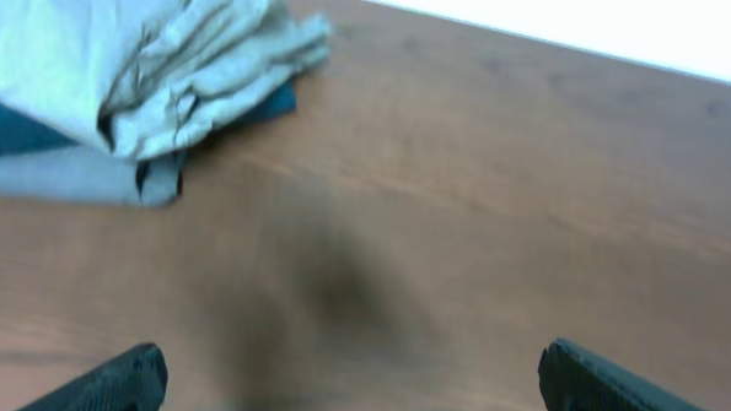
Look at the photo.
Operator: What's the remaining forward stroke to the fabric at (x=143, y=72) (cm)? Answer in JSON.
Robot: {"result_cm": 21.7}
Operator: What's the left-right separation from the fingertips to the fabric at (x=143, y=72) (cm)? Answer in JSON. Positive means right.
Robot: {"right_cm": -14.4}
